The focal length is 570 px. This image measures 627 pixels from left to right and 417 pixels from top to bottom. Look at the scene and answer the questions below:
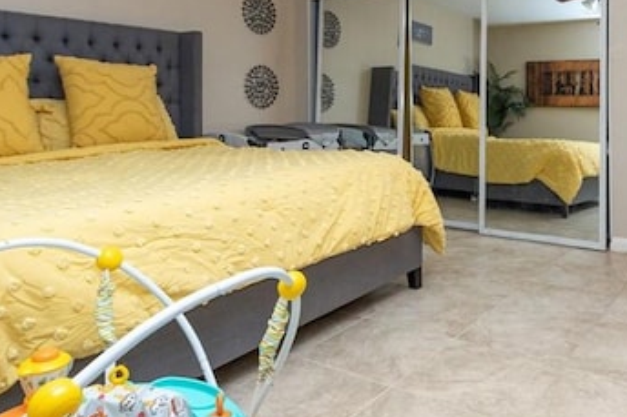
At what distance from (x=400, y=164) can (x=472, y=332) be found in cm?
83

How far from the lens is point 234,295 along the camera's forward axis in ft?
6.46

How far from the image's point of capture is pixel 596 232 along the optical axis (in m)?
3.53

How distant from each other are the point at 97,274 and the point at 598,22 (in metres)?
3.25

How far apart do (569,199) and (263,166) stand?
7.71 ft

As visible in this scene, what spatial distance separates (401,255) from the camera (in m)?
2.73

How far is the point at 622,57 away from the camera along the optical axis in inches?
128

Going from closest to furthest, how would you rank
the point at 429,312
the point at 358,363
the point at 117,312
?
1. the point at 117,312
2. the point at 358,363
3. the point at 429,312

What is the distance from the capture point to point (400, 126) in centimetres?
455

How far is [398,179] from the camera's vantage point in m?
2.61

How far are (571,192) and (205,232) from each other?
280 cm

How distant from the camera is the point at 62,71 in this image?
10.9 feet

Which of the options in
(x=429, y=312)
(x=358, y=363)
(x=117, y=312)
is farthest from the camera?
(x=429, y=312)

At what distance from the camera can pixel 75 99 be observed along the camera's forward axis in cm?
325

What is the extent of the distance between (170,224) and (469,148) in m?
2.95

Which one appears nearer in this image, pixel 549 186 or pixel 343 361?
pixel 343 361

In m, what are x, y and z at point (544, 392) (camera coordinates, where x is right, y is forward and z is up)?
(0.74, 1.78, -0.59)

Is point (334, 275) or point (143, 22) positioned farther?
point (143, 22)

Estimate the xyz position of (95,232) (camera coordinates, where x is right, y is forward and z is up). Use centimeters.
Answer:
(-53, 157, -5)

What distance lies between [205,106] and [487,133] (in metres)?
2.12

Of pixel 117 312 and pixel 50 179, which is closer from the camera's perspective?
pixel 117 312

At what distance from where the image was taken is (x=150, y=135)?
11.1ft

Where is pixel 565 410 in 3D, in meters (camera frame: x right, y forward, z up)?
(0.76, 1.67, -0.61)
